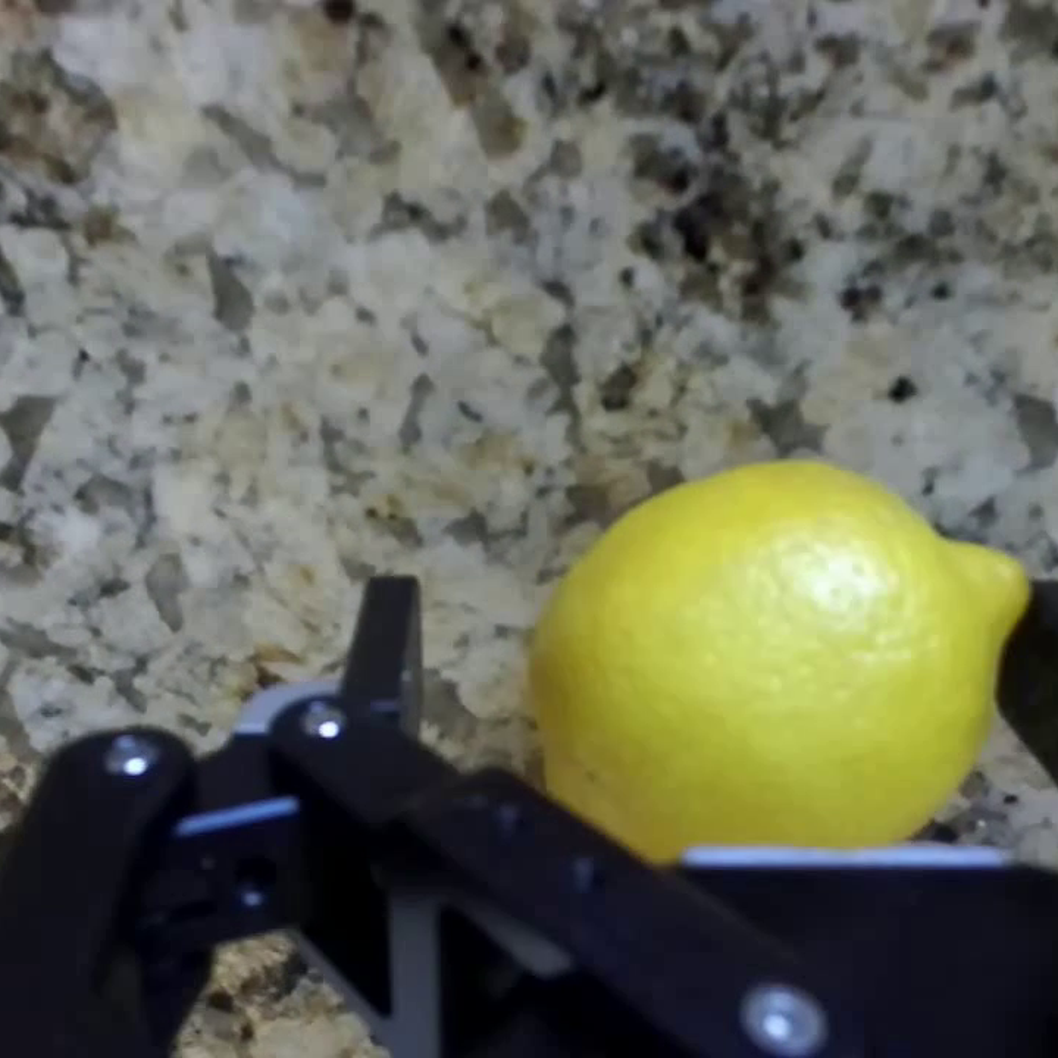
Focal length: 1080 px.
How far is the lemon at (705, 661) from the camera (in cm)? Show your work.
Physical span: about 6.2 cm
Opposite edges: (530, 674), (1003, 640)
Span in pixels = sqrt((1003 - 530)^2 + (674 - 640)^2) = 474 px
Depth = focal length * physical span / span in pixels = 1080 * 6.2 / 474 = 14.1 cm
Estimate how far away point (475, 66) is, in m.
0.150
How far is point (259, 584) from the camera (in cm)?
18.2
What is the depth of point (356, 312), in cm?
16.4
